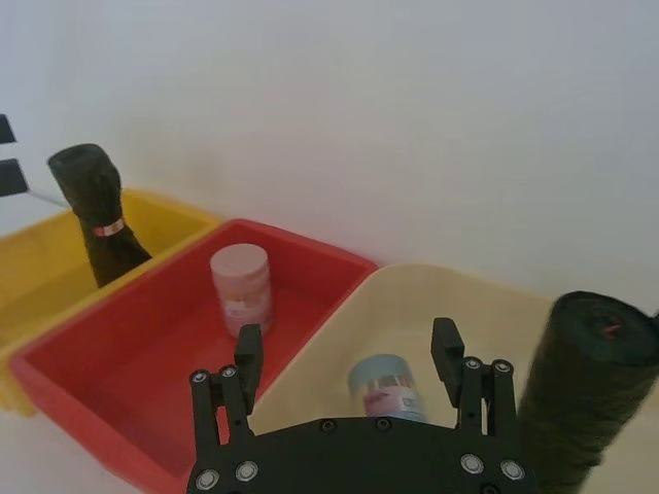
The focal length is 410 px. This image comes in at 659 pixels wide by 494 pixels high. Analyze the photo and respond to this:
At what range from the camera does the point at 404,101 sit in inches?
11.81

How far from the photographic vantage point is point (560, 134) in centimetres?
25.4

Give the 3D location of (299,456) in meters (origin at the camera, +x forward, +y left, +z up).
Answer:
(0.103, 0.008, -0.054)

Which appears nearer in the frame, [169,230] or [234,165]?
[234,165]

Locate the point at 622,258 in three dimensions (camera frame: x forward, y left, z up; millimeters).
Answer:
(272, -198, -8)

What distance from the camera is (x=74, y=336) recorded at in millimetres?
308

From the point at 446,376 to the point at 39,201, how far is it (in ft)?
2.227

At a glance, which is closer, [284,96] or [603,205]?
[603,205]

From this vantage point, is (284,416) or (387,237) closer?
(284,416)

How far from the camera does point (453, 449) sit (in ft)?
0.336

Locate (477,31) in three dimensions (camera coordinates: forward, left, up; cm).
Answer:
(24.9, -9.1, 13.4)

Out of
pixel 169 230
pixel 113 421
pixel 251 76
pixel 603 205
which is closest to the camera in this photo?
pixel 603 205

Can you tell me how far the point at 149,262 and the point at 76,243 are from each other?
0.531 feet

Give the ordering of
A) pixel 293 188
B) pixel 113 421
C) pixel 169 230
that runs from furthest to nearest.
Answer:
pixel 169 230
pixel 293 188
pixel 113 421

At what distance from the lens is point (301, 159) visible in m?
0.381

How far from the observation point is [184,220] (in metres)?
0.455

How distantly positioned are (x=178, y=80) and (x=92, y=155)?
0.385 feet

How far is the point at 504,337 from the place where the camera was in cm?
34.6

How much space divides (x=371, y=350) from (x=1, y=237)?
38.9cm

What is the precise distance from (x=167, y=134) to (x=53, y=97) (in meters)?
0.192

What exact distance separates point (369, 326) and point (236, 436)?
24.4cm

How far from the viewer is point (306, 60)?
12.85 inches

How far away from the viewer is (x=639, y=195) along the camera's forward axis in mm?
248
